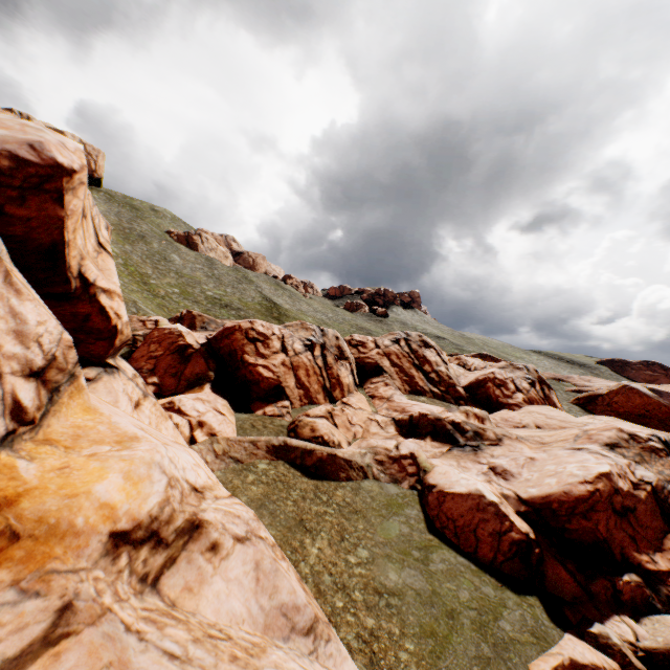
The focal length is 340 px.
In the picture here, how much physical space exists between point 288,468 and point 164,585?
13068mm

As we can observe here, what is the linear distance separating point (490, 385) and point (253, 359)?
28911 millimetres

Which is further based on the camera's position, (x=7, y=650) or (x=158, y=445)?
(x=158, y=445)

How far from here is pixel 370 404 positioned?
33781mm

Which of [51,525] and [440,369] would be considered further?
[440,369]

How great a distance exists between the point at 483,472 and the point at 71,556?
2146 cm

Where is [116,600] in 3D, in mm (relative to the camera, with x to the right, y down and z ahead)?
(-4250, 5168, 6523)

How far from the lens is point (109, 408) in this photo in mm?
11039

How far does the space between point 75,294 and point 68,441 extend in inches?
247

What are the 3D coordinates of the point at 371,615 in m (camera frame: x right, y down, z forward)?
(1.35, 10.45, 12.50)

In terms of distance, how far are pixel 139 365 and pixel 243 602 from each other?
22.4 metres

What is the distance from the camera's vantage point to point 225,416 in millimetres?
23234

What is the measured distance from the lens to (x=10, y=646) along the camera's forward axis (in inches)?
205

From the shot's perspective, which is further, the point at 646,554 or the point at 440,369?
the point at 440,369

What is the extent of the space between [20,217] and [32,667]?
1118 cm

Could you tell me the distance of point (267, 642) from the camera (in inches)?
306

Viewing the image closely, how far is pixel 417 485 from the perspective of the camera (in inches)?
827

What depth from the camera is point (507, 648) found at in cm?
1226

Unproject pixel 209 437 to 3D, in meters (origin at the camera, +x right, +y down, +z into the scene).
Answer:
(-7.91, 6.45, 21.17)

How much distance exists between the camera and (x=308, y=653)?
8281mm

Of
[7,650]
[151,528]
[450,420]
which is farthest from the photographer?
[450,420]

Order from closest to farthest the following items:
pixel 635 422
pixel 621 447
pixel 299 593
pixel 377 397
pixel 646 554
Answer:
pixel 299 593 < pixel 646 554 < pixel 621 447 < pixel 377 397 < pixel 635 422

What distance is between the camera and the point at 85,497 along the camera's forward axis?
24.3 feet
